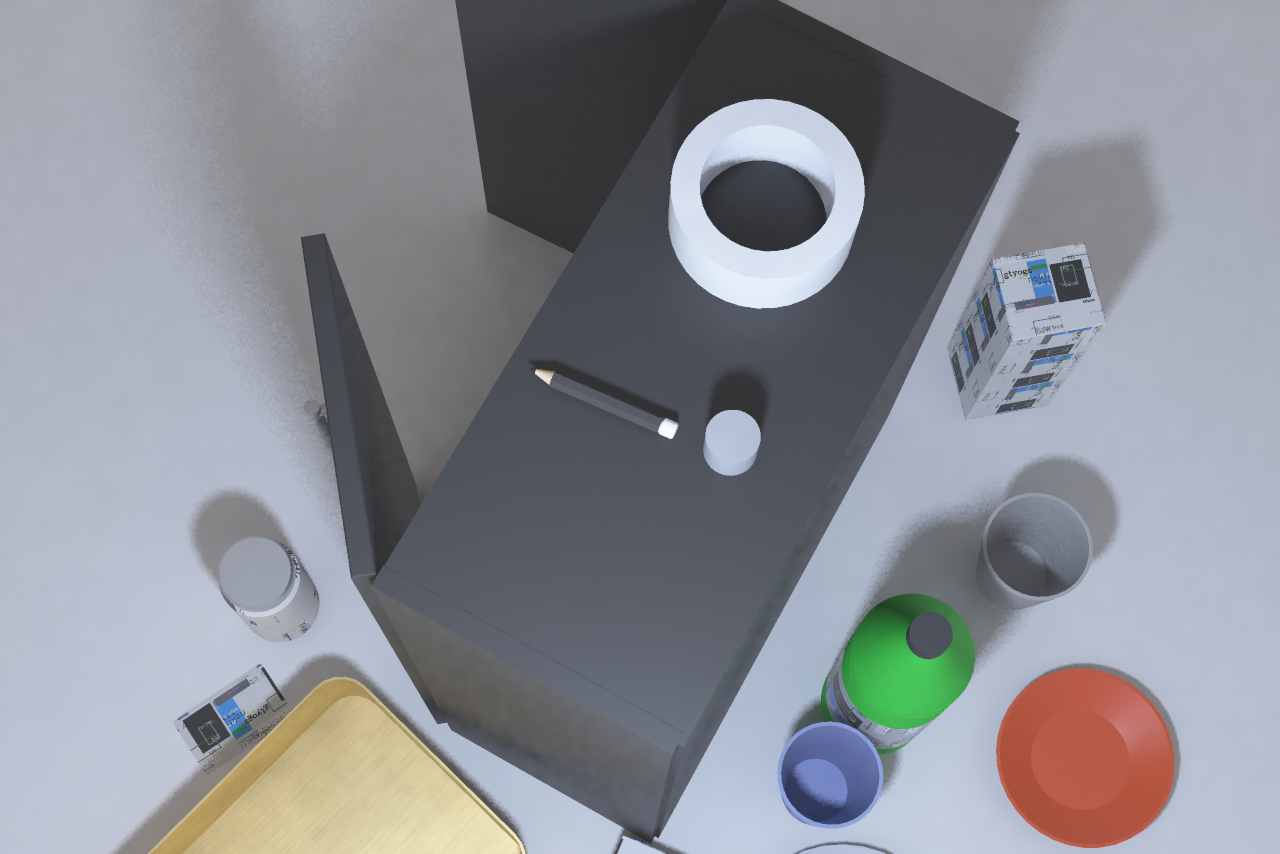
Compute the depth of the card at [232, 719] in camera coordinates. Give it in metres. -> 1.7
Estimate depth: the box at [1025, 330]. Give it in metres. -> 1.5
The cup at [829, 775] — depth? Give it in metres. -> 1.6
